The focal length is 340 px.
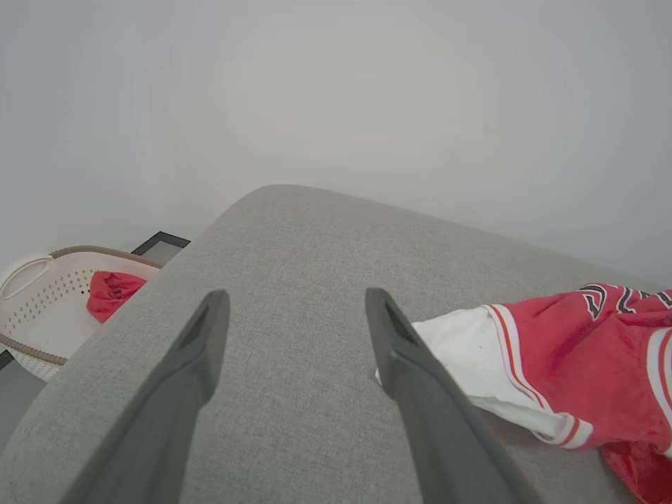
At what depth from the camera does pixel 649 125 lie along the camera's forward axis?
56.1 cm

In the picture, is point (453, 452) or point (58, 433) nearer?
point (453, 452)

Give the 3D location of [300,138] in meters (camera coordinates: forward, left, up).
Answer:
(0.699, 0.070, 0.230)

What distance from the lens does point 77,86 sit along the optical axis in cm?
57.1

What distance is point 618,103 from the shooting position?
21.86 inches

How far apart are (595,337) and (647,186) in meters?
0.49

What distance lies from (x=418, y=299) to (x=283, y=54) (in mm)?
521

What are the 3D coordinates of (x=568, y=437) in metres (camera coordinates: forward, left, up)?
(0.205, -0.138, -0.110)

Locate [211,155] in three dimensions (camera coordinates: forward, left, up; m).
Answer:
(0.771, 0.283, 0.221)

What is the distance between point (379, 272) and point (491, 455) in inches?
12.66

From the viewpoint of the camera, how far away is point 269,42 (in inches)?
24.41

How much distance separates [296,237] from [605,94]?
1.735 ft

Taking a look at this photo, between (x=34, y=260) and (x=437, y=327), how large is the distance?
69.5 cm

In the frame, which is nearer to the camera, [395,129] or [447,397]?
[447,397]

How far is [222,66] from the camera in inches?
26.04

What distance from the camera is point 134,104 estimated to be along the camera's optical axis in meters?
0.71

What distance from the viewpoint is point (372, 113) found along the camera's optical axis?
645mm

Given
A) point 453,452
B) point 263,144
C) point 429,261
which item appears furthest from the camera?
point 263,144

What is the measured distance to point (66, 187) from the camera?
60.3 centimetres

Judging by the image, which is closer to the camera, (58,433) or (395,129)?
(58,433)

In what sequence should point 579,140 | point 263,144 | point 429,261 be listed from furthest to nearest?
point 263,144
point 579,140
point 429,261

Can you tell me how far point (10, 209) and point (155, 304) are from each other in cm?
43.3

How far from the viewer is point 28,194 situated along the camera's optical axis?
1.748ft
